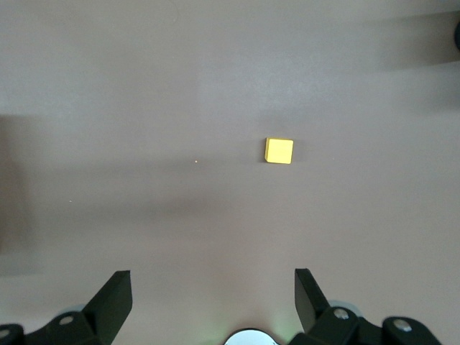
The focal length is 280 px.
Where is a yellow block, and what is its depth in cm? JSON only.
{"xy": [278, 149], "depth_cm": 57.6}
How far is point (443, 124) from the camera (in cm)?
60.9
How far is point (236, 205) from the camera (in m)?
0.65
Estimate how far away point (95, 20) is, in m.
0.58
